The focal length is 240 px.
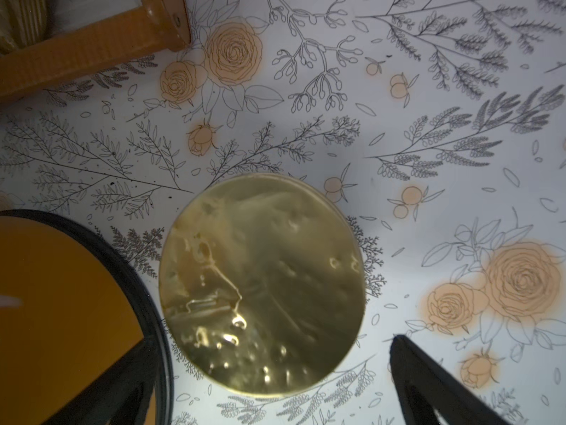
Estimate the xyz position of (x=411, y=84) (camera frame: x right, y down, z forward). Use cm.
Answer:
(7.7, -7.2, 14.9)

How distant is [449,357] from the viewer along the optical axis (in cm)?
15.1

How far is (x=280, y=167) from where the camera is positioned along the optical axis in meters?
0.15

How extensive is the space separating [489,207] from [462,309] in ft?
0.19

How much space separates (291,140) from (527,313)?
0.559 ft

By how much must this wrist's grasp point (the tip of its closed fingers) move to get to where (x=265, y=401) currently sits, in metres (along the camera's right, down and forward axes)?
(-0.008, 0.067, 0.064)

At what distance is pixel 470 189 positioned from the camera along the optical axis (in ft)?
0.48

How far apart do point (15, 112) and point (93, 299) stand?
0.482 ft

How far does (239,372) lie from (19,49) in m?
0.22

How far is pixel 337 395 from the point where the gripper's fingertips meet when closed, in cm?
9.5

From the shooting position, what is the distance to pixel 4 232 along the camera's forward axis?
146mm

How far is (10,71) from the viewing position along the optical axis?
0.14 m

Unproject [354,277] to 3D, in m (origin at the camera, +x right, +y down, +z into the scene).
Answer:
(0.026, 0.022, 0.087)

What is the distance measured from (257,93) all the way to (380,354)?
17.5 centimetres

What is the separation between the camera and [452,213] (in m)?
0.15

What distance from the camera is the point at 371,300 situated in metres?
0.15

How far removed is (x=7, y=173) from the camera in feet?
0.56

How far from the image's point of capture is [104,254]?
0.16 meters

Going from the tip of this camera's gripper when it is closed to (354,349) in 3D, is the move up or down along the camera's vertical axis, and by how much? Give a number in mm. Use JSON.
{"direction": "down", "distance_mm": 31}

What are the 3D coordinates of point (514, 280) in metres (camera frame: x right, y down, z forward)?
(0.136, 0.038, 0.147)

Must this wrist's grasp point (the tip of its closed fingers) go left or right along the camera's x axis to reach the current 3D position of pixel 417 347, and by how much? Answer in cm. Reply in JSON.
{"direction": "right", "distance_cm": 5.2}

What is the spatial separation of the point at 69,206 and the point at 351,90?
211mm
